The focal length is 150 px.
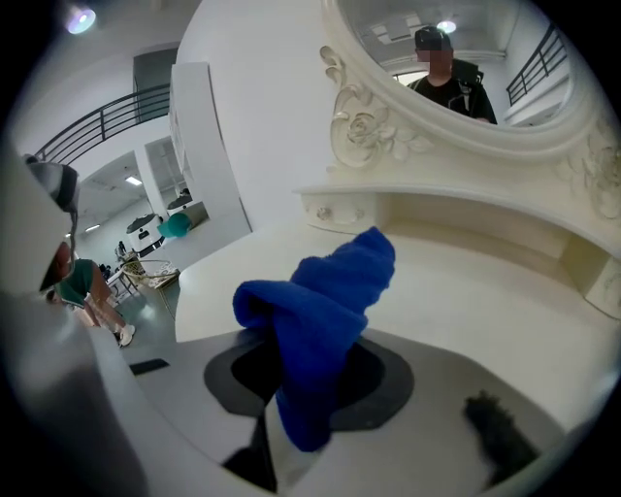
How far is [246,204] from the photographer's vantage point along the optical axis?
926 mm

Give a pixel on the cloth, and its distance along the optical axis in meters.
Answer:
[325, 315], 0.064 meters

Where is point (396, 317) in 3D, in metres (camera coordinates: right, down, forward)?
(0.077, 0.062, 0.117)

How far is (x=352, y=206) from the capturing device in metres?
0.23

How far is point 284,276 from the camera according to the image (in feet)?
0.67

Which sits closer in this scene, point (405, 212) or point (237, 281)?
point (237, 281)

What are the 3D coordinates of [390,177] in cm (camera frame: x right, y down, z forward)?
(15.8, -15.0, 26.0)

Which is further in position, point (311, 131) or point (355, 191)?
point (311, 131)

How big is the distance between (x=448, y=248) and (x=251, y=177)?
86.0 cm

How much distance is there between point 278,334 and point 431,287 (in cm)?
16.0

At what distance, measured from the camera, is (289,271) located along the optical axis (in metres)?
0.21

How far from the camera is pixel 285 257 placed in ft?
0.81

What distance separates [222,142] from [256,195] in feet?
1.62

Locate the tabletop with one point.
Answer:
(475, 306)

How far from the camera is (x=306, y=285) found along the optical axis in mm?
75

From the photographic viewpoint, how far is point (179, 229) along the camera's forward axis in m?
0.69

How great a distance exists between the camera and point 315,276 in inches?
2.91

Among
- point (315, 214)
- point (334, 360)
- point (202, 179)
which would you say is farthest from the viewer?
point (202, 179)

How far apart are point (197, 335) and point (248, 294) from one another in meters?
0.14
